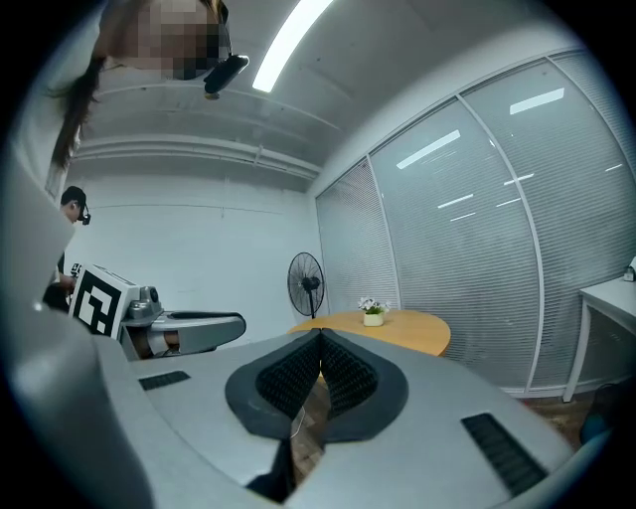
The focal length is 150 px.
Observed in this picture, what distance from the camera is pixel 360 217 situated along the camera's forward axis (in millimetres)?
1628

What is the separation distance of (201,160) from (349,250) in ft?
8.224

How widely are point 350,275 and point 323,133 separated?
2.322 m

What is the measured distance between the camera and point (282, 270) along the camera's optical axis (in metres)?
2.017

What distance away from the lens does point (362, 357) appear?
0.070 m

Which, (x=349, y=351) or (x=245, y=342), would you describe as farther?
(x=245, y=342)

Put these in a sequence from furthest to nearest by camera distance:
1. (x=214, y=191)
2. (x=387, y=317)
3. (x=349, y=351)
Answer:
(x=214, y=191)
(x=387, y=317)
(x=349, y=351)

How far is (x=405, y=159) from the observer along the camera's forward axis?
115.4cm

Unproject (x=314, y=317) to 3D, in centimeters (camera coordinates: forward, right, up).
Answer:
(178.7, -9.3, -79.6)

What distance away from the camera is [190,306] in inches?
52.30

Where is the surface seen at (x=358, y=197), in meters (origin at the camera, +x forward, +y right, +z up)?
(1.645, 0.418, 0.651)

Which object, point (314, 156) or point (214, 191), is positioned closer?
point (214, 191)

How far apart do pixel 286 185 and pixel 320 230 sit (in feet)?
3.262

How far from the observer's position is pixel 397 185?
1248 millimetres

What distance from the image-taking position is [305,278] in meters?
1.808

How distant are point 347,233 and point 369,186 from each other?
592 millimetres

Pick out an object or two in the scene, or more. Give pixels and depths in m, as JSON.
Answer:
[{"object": "small flower pot", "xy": [373, 311], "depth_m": 0.884}, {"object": "table", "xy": [406, 328], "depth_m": 0.727}]

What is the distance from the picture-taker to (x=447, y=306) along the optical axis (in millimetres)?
907
